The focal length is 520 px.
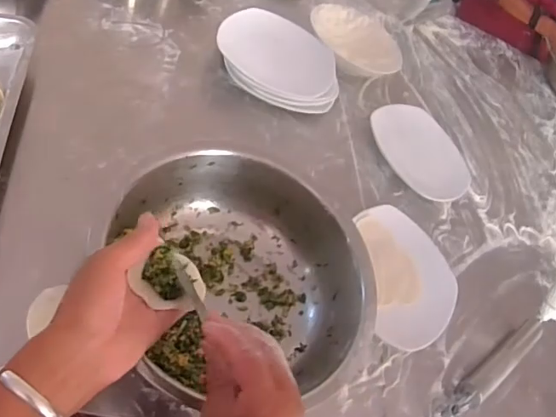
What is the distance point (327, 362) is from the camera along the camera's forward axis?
493 millimetres

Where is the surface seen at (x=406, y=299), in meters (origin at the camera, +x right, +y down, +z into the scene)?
(0.171, 0.112, 0.656)

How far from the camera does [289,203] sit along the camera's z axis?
597mm

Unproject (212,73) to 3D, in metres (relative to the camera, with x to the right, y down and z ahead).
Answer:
(-0.091, -0.198, 0.753)

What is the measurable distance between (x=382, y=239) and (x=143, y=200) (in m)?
0.320

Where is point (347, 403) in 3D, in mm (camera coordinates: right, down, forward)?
(88, 210, 553)

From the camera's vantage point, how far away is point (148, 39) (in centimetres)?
74.6

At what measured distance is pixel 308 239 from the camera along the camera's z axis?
1.941 ft

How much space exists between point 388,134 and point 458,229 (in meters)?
0.184

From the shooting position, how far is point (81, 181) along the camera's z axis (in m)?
0.555

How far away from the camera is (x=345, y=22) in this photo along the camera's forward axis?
923 millimetres

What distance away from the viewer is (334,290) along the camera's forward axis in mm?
566

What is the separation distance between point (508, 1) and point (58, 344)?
164.0 cm

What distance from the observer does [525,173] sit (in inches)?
40.66

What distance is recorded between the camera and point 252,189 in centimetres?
58.7
